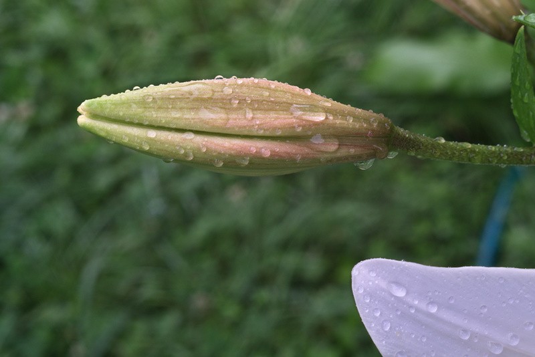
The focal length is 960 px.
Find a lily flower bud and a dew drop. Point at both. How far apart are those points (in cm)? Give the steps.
Lily flower bud: at (238, 126), depth ≈ 24.3 cm
Dew drop: at (307, 112), depth ≈ 24.9 cm
Offset across the image ≈ 1.8 cm
Depth offset = 24.9 - 24.3 = 0.6 cm
Total distance = √(offset across the image² + depth offset²) = √(1.8² + 0.6²) = 1.9 cm
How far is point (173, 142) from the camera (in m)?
0.242
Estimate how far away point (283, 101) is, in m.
0.249
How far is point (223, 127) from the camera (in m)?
0.243
